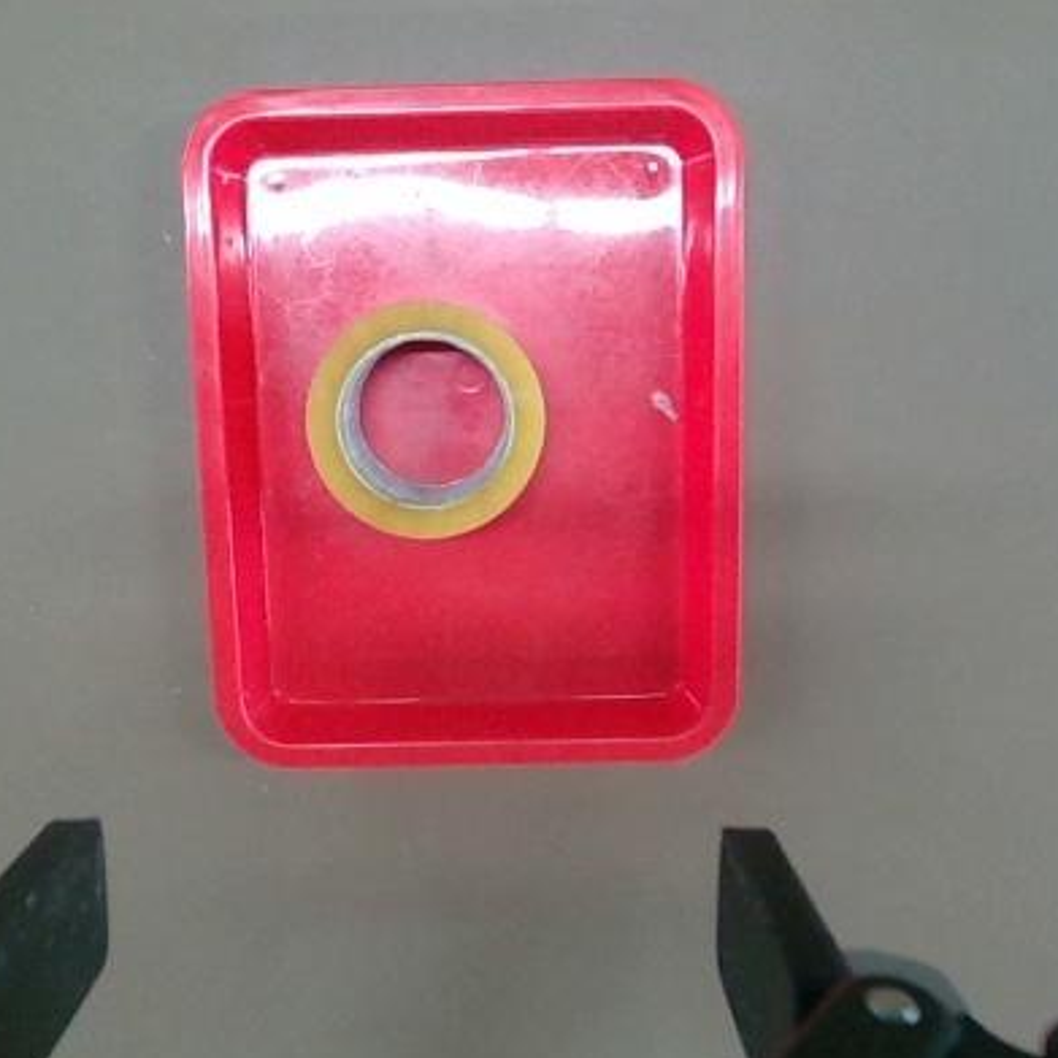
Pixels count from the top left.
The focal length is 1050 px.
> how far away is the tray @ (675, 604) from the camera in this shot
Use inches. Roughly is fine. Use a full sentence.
The camera is separated from the tray @ (675, 604) by 21 inches.
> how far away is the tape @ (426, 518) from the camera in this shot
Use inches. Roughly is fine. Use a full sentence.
The camera is separated from the tape @ (426, 518) by 19 inches.
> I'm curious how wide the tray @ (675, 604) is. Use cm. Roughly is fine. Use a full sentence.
The span of the tray @ (675, 604) from edge to edge is 26 centimetres.
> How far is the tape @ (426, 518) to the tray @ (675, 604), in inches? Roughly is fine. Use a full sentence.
A string stretched from the tape @ (426, 518) to the tray @ (675, 604) would measure 6 inches.
